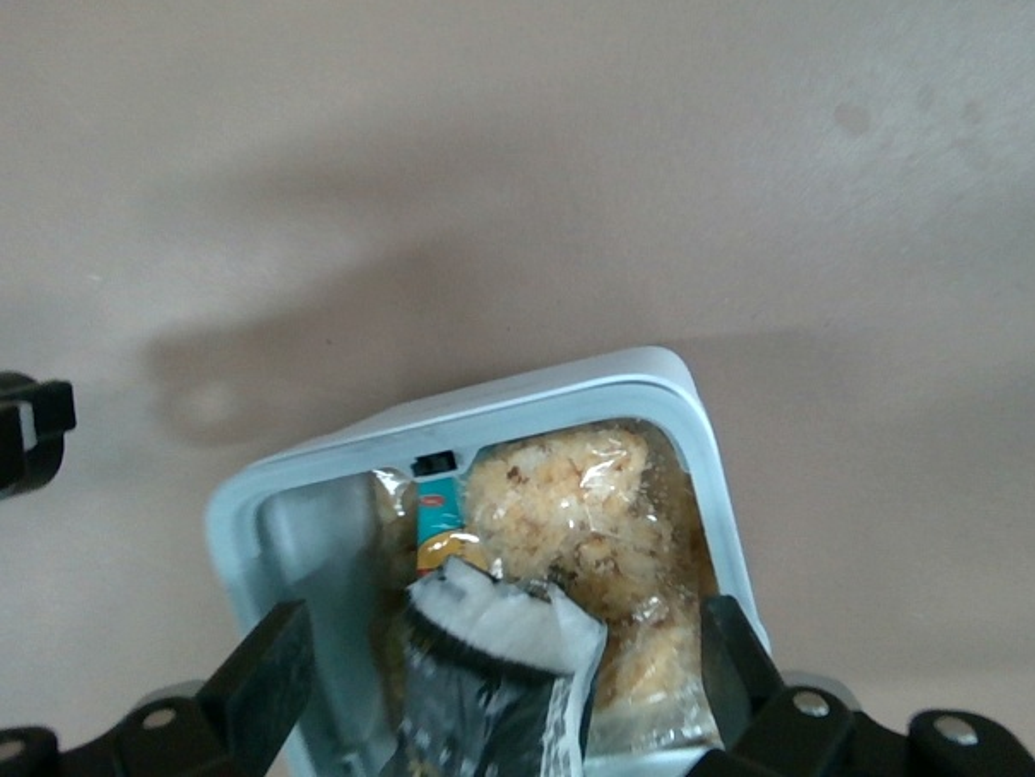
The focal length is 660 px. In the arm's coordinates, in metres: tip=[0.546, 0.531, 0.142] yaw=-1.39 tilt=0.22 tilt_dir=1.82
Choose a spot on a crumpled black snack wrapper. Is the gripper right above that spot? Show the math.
Crumpled black snack wrapper: at (488, 683)
Spot straight below the gripper: (540, 553)
Gap right in the image ~ -0.006 m
Gap up in the image ~ -0.023 m
Image right, in the arm's axes = (cos(yaw), sin(yaw)) = (cos(-1.39), sin(-1.39)) = (0.180, -0.984)
Image up, in the arm's axes = (-sin(yaw), cos(yaw)) = (0.984, 0.180)
Move = gap right * image right + gap up * image up = -0.006 * (0.180, -0.984) + (-0.023) * (0.984, 0.180) = (-0.024, 0.002) m
Target = tip + move = (0.546, 0.531) + (-0.024, 0.002) = (0.522, 0.533) m
Distance to move = sqrt((-0.024)**2 + 0.002**2) = 0.024 m
Lined up (within 0.02 m)? 0.024 >= 0.02, so no
